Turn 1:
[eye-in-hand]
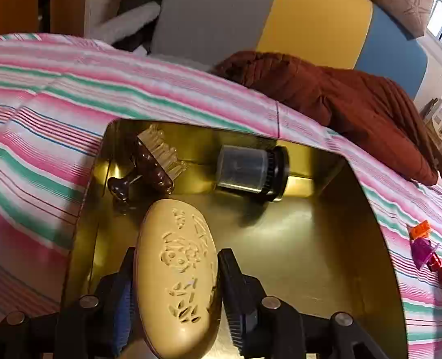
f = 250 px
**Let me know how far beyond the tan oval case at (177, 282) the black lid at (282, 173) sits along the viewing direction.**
Relative to the tan oval case at (177, 282), the black lid at (282, 173) is further back by 144 millimetres.

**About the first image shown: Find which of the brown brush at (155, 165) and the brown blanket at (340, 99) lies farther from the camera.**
As for the brown brush at (155, 165) and the brown blanket at (340, 99), the farther away is the brown blanket.

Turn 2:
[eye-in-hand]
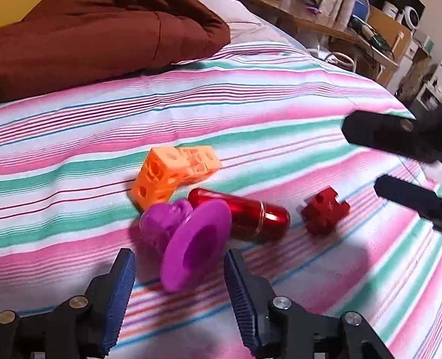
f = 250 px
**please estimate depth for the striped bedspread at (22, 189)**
From the lens, the striped bedspread at (22, 189) is about 140 millimetres away.

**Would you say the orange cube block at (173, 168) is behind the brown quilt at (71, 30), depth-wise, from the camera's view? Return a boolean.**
false

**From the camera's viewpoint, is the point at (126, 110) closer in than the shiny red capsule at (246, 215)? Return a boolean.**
false

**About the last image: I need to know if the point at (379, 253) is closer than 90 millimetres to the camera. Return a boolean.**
false

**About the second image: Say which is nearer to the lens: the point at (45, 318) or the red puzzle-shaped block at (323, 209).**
Of the red puzzle-shaped block at (323, 209) and the point at (45, 318), the one nearer the lens is the point at (45, 318).

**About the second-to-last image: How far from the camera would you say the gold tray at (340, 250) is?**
By my estimate, the gold tray at (340, 250) is 258 millimetres from the camera.

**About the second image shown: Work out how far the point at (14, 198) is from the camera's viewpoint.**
The distance between the lens and the point at (14, 198) is 134 millimetres.

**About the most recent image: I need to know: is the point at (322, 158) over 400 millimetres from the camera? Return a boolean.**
false

